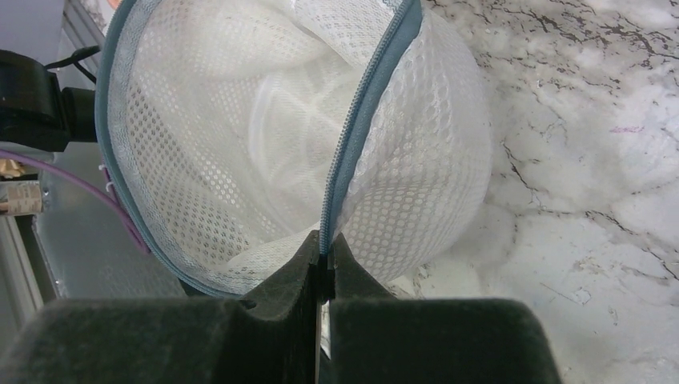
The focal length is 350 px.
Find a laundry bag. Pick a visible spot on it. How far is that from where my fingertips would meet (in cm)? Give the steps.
Where the fingertips would meet: at (326, 237), depth ≈ 14.9 cm
Laundry bag: at (293, 123), depth ≈ 22.2 cm
Forward = object depth − fingertip depth = 22.2 − 14.9 = 7.3 cm
Right of the fingertips ≈ -2.4 cm
Down from the fingertips ≈ -6.4 cm
Distance = √(forward² + right² + down²) = √(7.3² + (-2.4)² + (-6.4)²) = 10.0 cm
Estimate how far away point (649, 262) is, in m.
0.145
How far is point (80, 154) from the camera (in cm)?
56.7
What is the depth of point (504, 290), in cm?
18.2
